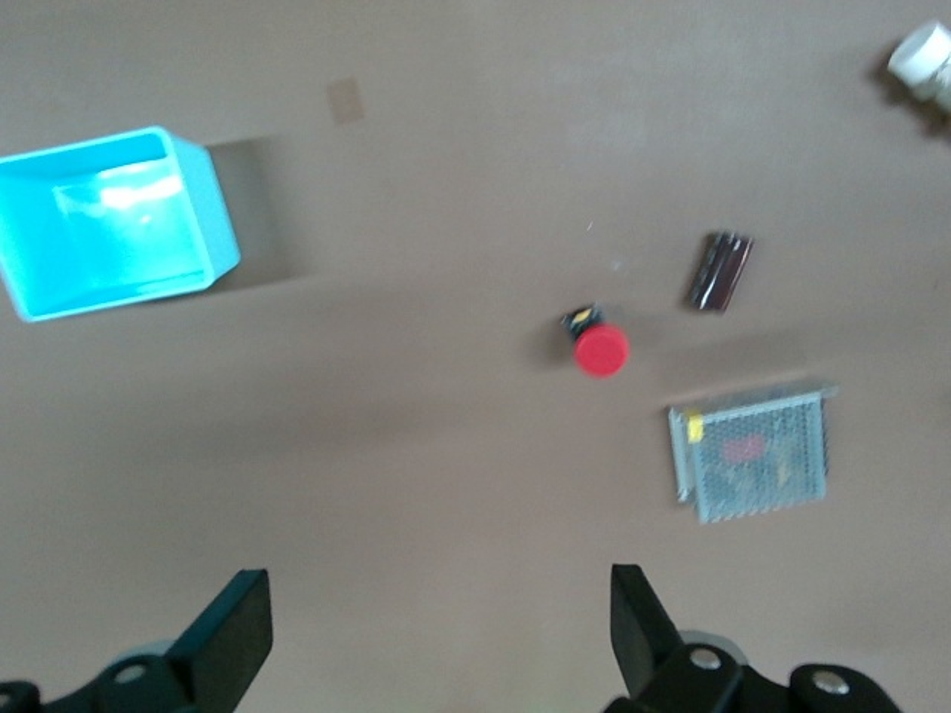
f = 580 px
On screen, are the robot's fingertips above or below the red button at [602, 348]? Below.
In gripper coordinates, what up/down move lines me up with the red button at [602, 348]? 51 millimeters up.
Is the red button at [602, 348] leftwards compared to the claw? Nope.
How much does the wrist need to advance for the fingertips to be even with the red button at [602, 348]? 256 millimeters.
